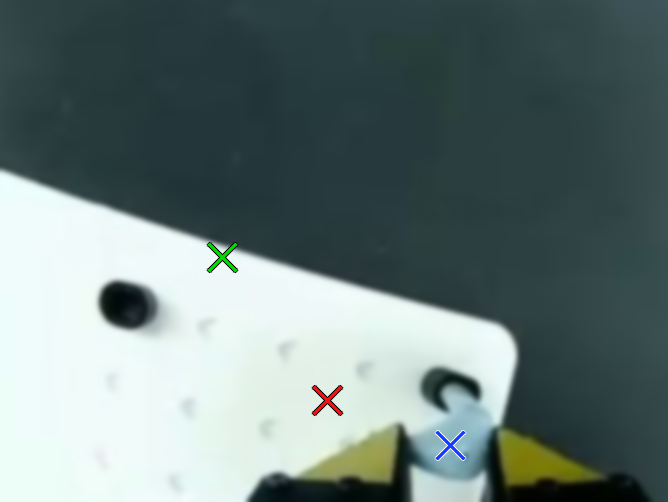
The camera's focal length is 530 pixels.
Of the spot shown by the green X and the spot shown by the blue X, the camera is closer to the spot shown by the blue X.
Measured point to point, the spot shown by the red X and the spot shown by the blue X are 4.3 centimetres apart.
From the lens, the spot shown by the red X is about 12.7 centimetres away.
